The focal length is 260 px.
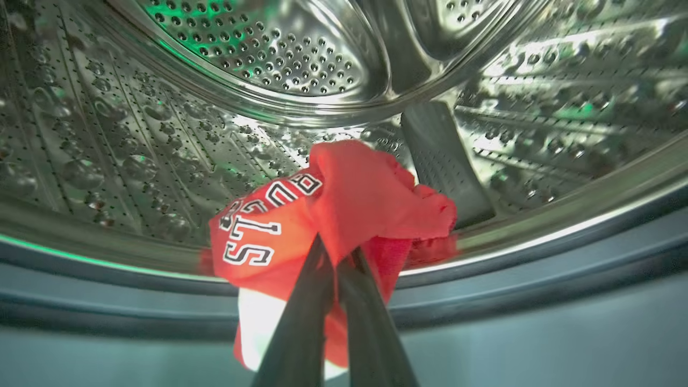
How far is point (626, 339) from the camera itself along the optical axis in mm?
94

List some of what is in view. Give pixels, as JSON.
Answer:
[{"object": "drum", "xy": [108, 135]}, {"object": "red jersey", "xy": [349, 194]}]

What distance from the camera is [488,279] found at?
141 millimetres

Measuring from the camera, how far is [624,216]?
4.52 inches

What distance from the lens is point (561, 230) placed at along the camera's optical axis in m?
0.132

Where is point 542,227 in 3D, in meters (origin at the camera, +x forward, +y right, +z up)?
(0.141, 0.110, -0.022)

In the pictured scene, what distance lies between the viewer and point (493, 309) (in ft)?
0.432

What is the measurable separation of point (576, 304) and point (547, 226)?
42mm

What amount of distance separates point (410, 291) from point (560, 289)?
2.87 inches

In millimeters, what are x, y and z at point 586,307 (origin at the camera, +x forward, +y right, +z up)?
(109, 107, -53)

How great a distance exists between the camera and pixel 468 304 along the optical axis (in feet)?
0.451

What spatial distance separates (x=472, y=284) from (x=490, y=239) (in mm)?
32

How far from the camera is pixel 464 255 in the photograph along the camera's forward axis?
15.7 cm

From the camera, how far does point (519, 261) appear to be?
14.1 centimetres

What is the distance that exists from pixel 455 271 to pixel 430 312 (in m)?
0.029
